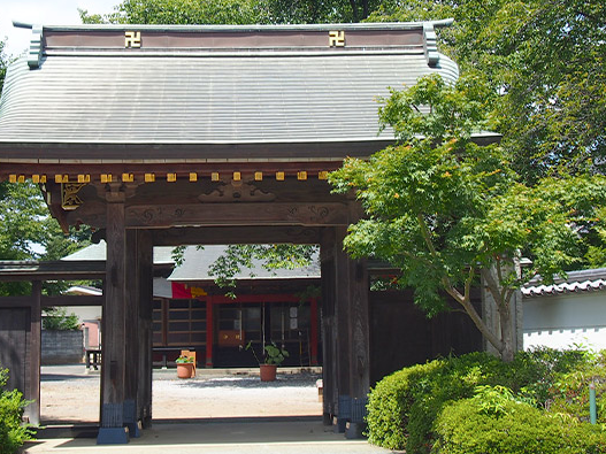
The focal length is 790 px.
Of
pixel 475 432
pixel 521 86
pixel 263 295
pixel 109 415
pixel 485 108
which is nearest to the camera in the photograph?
pixel 475 432

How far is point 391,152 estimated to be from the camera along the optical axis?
27.5 ft

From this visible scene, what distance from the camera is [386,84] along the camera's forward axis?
40.4ft

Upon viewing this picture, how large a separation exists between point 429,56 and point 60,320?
96.7 ft

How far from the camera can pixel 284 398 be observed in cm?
1977

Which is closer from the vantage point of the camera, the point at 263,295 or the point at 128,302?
the point at 128,302

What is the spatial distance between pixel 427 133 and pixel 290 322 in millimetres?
22291

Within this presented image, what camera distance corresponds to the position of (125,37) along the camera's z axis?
1331 centimetres

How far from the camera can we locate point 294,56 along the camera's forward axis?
1339 cm

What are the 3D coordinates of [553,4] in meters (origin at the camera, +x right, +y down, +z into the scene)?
(5.39, -4.79, 16.75)

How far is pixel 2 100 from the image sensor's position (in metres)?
12.5

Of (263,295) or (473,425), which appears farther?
(263,295)

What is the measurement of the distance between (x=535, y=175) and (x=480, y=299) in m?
7.20

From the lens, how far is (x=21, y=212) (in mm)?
34770

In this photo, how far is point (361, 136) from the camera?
10.5 m

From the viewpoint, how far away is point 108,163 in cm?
1035

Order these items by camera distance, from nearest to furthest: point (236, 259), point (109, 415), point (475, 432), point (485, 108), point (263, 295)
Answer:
point (475, 432)
point (485, 108)
point (109, 415)
point (236, 259)
point (263, 295)

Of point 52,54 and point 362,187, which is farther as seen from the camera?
point 52,54

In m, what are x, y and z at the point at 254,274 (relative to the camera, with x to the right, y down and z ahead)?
(-1.71, 1.67, 28.28)

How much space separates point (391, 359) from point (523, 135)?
764 cm

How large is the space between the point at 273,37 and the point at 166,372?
18.8m

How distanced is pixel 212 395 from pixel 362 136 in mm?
12154

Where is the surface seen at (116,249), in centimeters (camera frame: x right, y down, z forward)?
(-266, 33, 1145)
